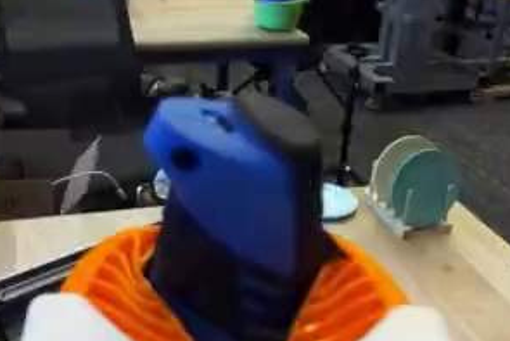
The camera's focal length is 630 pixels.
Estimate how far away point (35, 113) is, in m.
2.13
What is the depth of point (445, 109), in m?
4.07
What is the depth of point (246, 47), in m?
2.39
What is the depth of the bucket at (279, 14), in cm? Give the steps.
Real size ≈ 18.3 cm
Edges: (255, 10), (301, 10)
Apparent size = 301 - 255 = 46 px
Depth = focal length · real size / apparent size = 630 · 18.3 / 46 = 250.6 cm
